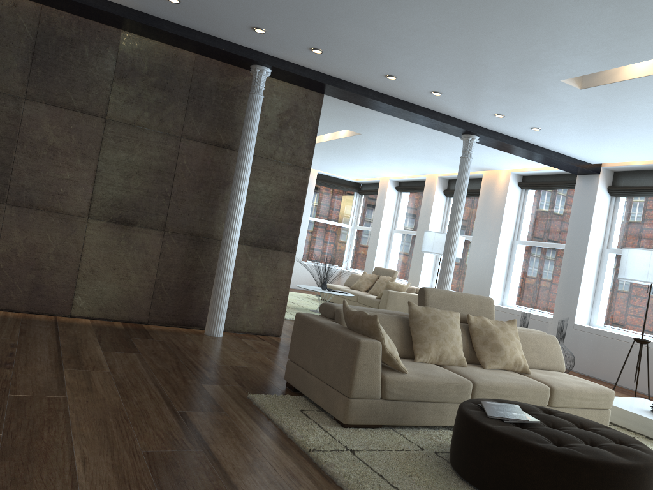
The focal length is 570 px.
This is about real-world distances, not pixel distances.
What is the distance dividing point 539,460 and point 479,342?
1.96m

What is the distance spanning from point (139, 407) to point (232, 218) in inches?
115

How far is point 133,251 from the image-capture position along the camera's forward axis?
230 inches

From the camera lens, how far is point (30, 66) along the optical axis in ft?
17.4

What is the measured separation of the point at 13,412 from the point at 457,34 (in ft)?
13.3

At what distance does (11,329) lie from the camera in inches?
184

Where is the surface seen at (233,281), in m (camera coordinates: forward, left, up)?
(6.33, 1.05, -0.41)

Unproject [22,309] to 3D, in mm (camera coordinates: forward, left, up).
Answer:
(5407, 2912, -613)

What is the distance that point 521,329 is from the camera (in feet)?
17.2

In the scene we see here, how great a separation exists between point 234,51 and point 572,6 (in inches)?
128

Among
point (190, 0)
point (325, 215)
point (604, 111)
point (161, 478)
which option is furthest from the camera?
point (325, 215)

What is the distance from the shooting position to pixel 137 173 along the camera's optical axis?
5.79 meters

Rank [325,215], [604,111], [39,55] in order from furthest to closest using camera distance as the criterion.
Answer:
[325,215] → [604,111] → [39,55]

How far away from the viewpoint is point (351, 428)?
3.57 m

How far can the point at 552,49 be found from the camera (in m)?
4.52

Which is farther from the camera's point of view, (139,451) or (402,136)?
(402,136)

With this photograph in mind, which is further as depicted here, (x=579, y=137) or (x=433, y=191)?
(x=433, y=191)

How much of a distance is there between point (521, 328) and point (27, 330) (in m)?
4.39

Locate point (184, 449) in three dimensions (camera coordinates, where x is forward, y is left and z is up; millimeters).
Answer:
(2825, 709, -1021)

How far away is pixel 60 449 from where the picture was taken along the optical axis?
2572 mm

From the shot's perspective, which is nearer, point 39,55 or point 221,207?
point 39,55

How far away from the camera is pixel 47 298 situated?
217 inches

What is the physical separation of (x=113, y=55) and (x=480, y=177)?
732 centimetres
